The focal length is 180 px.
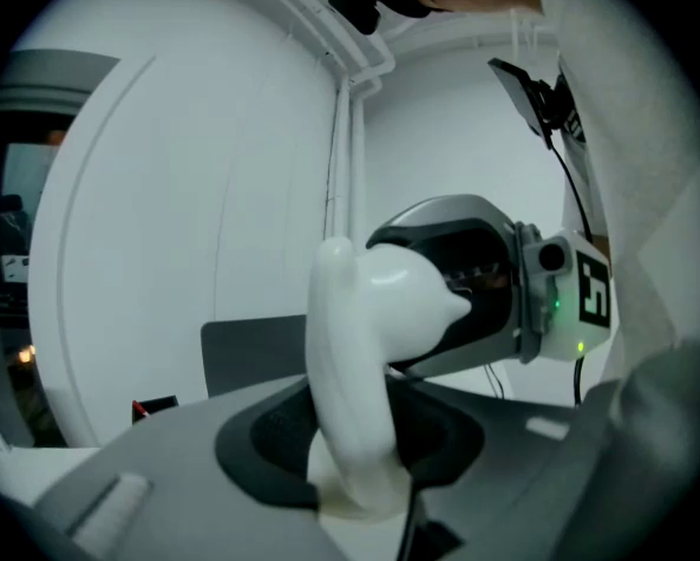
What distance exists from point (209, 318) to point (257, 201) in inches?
17.83

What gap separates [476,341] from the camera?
0.302 feet

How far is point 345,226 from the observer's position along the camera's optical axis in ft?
3.432

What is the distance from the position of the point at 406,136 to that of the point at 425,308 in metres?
1.523

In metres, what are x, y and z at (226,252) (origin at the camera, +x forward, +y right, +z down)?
(0.506, -0.404, -0.096)

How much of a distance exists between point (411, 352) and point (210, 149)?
76.8cm

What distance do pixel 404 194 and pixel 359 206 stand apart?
1.001ft

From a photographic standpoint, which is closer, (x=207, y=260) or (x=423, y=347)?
(x=423, y=347)

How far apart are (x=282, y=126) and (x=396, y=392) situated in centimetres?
104.7

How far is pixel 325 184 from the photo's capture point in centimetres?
93.9

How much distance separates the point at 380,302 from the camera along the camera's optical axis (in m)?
0.087

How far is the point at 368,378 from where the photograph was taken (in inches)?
3.12

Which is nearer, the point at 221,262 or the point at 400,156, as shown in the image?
the point at 221,262

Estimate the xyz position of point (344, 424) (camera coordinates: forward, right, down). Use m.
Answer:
(0.076, -0.002, 0.074)

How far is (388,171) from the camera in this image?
44.12 inches

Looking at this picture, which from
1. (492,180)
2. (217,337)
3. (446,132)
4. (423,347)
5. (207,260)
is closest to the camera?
(423,347)

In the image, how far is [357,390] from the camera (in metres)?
0.078

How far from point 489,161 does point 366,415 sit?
1.392m

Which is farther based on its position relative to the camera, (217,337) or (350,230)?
(350,230)

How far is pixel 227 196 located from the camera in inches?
19.61

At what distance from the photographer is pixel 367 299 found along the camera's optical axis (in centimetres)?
8.6

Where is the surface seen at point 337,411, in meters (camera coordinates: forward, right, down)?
(0.077, -0.006, 0.066)

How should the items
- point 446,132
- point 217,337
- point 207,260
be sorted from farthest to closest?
1. point 446,132
2. point 207,260
3. point 217,337
